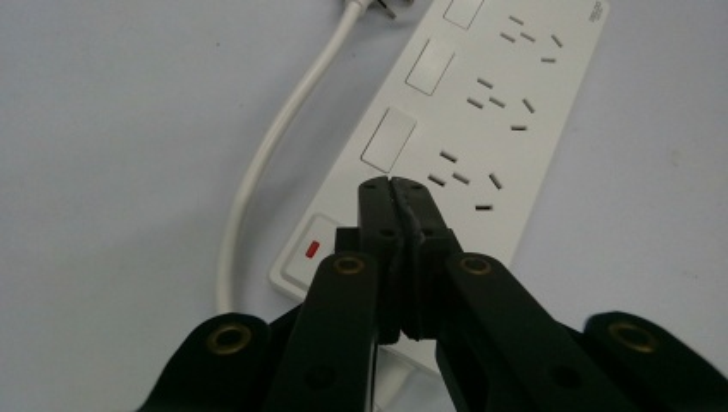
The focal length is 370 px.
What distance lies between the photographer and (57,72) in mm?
178

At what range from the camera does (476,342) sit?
6.3cm

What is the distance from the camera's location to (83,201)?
16.3cm

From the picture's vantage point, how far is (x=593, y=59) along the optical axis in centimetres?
22.1

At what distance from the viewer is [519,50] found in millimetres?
186

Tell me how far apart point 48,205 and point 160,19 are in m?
0.107

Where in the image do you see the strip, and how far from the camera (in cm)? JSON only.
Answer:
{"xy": [467, 121], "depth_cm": 17.1}

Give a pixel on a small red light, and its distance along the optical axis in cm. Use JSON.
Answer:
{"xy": [311, 249], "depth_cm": 14.4}

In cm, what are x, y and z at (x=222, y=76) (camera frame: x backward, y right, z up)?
(-18.9, -7.2, 6.6)

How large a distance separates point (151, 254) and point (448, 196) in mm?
131

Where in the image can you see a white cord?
[263,150]

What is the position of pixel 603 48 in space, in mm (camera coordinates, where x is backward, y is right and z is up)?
(-225, 145, 96)

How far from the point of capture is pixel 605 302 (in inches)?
7.10

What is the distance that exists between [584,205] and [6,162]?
276 millimetres

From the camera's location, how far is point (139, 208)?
166mm

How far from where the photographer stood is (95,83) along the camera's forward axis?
0.179m

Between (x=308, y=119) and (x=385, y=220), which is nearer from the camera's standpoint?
(x=385, y=220)

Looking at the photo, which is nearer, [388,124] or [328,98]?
[388,124]

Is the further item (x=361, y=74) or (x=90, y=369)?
(x=361, y=74)

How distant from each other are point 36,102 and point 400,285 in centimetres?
19.5
